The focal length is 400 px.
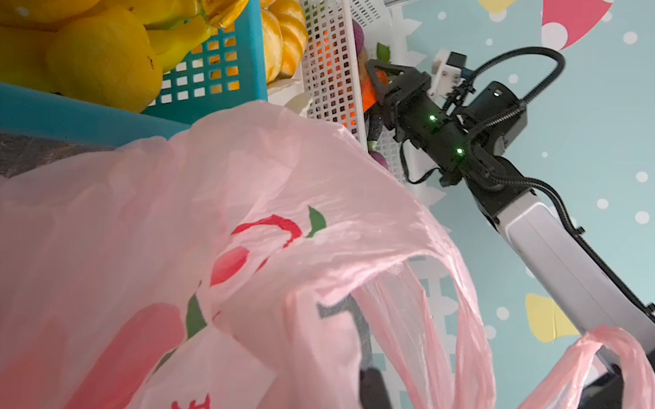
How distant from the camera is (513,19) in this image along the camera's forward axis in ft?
2.11

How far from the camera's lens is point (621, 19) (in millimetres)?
573

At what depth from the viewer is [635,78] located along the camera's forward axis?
0.57m

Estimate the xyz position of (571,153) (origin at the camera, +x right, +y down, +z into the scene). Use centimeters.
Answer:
(39.2, -7.8, 60.9)

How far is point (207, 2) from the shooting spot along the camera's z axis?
0.27 metres

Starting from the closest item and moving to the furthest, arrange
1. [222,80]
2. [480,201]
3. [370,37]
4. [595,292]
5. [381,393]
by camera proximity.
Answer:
[381,393]
[222,80]
[595,292]
[480,201]
[370,37]

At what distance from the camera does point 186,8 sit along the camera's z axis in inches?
10.97

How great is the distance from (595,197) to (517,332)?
236mm

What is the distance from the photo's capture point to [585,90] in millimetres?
598

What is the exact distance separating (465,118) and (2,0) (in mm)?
461

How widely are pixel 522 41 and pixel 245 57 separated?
0.55 meters

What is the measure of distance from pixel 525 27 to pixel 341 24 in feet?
1.14

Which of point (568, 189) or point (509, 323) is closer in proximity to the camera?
point (568, 189)

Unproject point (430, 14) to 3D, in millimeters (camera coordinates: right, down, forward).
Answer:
(194, -333, 705)

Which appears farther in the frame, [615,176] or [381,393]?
[615,176]

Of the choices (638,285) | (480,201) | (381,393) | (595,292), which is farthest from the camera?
(638,285)

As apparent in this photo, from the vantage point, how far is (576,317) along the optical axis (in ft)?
1.31

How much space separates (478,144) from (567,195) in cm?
23.5

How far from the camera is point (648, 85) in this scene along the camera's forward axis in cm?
56.0

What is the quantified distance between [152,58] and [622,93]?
66.0 cm

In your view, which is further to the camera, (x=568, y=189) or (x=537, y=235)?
(x=568, y=189)

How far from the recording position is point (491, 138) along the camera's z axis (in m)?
0.48

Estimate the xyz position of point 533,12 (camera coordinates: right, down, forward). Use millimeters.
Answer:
(350, -305, 628)
